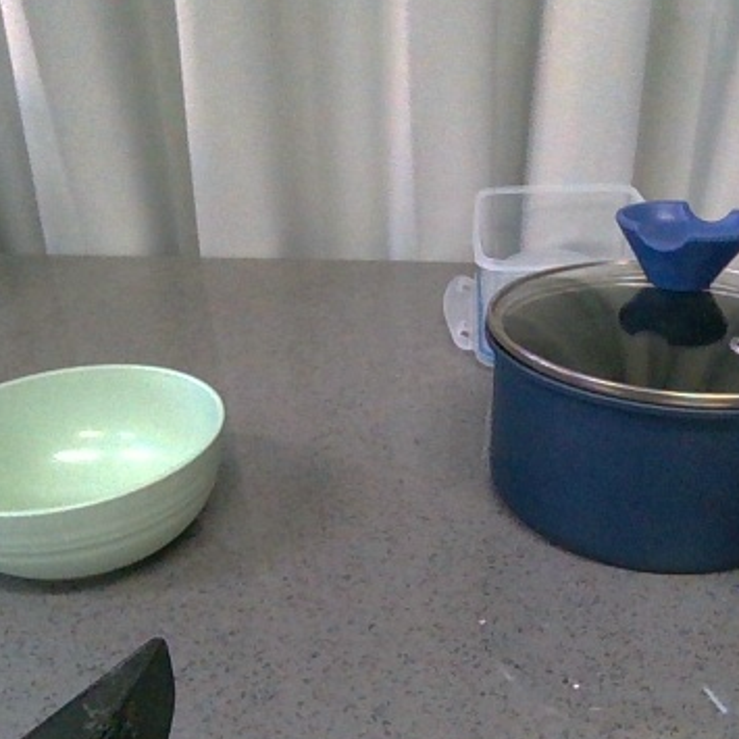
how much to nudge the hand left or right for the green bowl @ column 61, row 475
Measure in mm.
left by 195
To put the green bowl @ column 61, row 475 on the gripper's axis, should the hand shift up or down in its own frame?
down
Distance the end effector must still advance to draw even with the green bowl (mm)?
285
